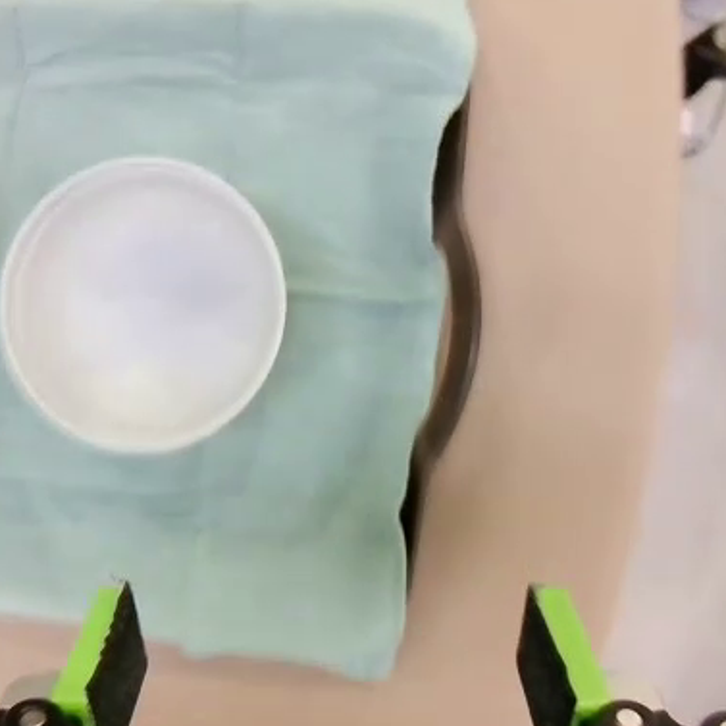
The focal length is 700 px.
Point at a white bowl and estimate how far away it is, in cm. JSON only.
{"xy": [141, 293], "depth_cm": 30.1}
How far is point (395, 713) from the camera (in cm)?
34.2
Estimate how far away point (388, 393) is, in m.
0.305
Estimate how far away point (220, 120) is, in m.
0.293
